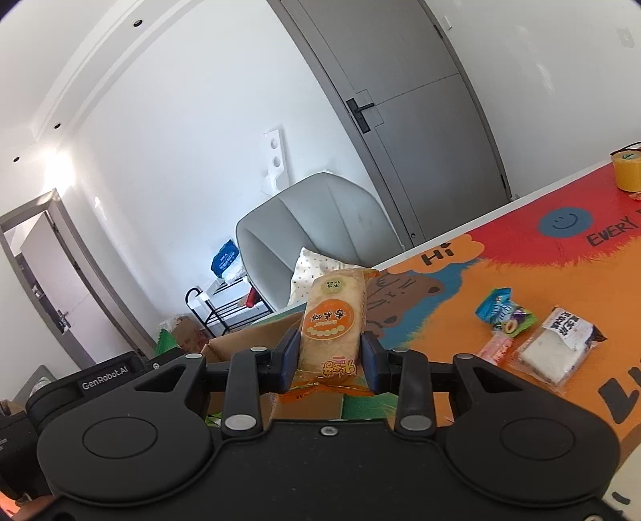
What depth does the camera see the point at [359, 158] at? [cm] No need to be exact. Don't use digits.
One hundred seventy-three centimetres.
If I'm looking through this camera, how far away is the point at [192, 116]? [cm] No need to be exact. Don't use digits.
One hundred sixty-seven centimetres.
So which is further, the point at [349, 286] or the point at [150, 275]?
The point at [150, 275].
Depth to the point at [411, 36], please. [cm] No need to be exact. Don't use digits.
One hundred thirty-six centimetres.
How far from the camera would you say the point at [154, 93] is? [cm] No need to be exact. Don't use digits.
One hundred sixty centimetres.
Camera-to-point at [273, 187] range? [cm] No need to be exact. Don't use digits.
One hundred seventy-four centimetres.
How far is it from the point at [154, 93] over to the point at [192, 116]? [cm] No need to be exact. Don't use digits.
Forty centimetres.
